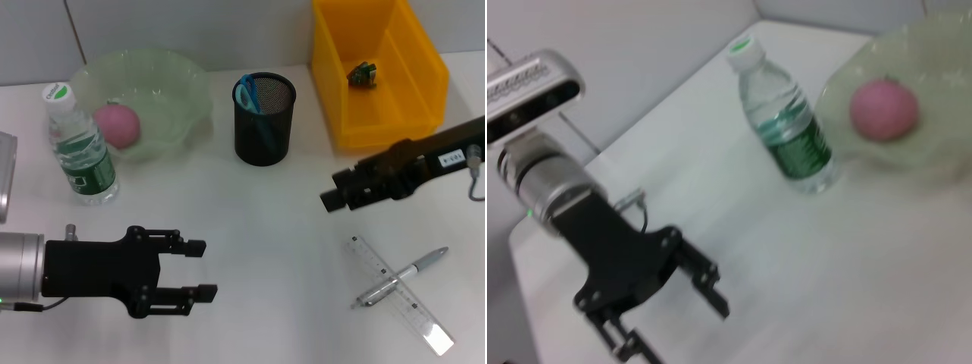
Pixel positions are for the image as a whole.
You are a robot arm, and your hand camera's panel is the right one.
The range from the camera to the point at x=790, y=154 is 445 millimeters.
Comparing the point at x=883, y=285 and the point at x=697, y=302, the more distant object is the point at x=697, y=302.
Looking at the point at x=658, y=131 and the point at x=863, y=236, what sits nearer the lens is the point at x=863, y=236.
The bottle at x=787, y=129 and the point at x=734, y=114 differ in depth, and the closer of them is the bottle at x=787, y=129.
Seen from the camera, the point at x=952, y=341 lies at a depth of 324 millimeters.
